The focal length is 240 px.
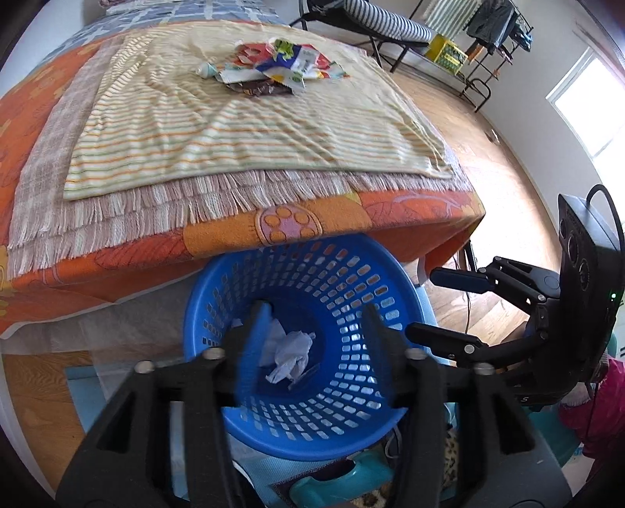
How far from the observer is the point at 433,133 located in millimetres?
352

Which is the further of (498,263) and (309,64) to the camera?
(309,64)

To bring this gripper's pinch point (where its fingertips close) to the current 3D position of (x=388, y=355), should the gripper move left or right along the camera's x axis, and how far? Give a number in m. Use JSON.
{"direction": "right", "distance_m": 0.027}

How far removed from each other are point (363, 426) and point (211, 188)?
26.9 centimetres

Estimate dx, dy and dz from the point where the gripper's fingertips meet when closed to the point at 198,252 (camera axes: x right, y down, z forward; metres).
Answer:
(-0.080, -0.031, 0.025)

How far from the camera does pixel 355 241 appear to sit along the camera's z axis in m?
0.274

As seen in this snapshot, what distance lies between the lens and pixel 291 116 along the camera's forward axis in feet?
0.751

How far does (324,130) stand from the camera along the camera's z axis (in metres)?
0.236

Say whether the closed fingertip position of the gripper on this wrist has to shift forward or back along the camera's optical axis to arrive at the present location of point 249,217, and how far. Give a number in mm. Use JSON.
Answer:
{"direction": "forward", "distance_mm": 46}

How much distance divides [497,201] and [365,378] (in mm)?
1371

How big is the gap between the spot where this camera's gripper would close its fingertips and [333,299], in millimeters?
268

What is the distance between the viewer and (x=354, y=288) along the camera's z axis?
337 millimetres

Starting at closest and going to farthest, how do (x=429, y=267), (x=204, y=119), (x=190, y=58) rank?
1. (x=204, y=119)
2. (x=190, y=58)
3. (x=429, y=267)

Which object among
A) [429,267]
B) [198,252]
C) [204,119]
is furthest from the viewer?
[429,267]

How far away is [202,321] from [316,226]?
135 mm

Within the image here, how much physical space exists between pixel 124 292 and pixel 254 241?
0.195 m

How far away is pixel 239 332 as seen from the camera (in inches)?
3.60

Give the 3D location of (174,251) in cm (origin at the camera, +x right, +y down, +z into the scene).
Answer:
(-9.6, 0.3, 14.6)

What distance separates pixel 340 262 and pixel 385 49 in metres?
2.183

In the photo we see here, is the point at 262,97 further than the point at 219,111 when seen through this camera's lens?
Yes

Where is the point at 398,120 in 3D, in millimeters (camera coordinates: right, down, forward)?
(127, -190, 312)

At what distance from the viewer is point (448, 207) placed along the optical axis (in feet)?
0.964

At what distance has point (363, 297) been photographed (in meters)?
0.331

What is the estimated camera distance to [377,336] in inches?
3.57

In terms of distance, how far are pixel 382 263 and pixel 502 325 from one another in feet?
2.681

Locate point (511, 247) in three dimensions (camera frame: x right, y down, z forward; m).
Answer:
(1.044, 0.002, 0.959)
